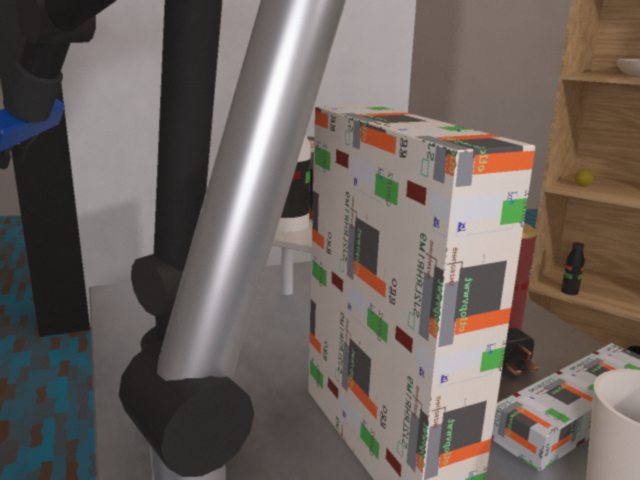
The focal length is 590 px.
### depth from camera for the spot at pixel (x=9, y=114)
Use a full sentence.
Along the camera's viewing axis, the spot at pixel (x=9, y=114) is 720 mm out.

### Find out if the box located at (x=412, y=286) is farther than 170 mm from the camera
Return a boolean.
true

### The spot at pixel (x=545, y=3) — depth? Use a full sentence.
Along the camera's viewing axis, the spot at pixel (x=545, y=3) is 3153 mm out.

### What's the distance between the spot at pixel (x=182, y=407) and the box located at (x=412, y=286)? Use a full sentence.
The straight-line distance between the spot at pixel (x=182, y=407) and the box located at (x=412, y=286) is 164 mm.

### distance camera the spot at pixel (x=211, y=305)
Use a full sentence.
The spot at pixel (x=211, y=305) lies at roughly 301 mm from the camera.

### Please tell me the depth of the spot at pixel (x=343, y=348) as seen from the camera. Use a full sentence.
The distance from the camera to the spot at pixel (x=343, y=348) comes out to 491 mm.

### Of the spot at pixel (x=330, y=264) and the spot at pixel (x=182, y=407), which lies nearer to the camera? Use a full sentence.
Looking at the spot at pixel (x=330, y=264) and the spot at pixel (x=182, y=407), the camera sits closer to the spot at pixel (x=182, y=407).

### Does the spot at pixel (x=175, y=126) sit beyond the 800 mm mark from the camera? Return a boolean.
false

